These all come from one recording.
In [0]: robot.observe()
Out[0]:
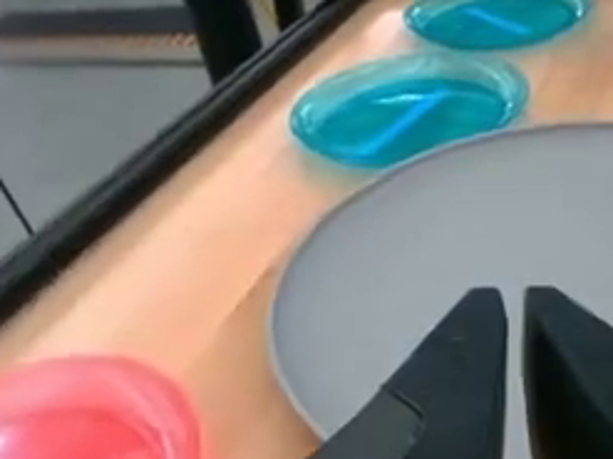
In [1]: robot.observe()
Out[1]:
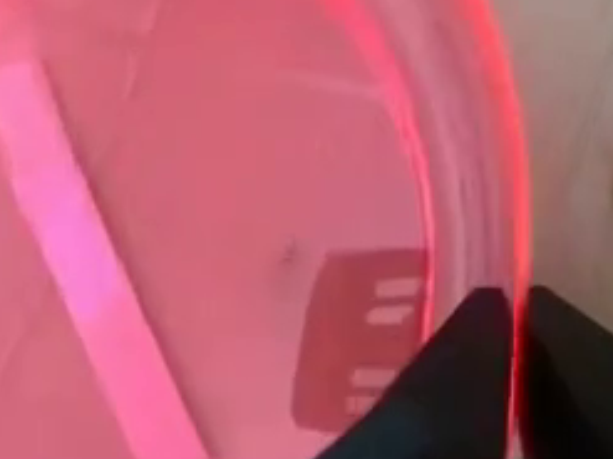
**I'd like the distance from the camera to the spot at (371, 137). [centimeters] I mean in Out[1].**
The depth is 12.0 centimeters.

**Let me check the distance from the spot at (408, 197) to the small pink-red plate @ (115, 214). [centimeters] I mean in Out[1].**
Around 5.2 centimeters, point to point.

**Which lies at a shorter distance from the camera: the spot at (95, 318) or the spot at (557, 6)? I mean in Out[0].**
The spot at (95, 318).

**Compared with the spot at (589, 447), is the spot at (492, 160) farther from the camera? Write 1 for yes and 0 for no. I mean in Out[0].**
1

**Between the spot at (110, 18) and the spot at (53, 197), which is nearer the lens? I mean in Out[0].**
The spot at (53, 197) is the nearer one.

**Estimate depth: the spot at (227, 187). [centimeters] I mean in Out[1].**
About 13.2 centimeters from the camera.

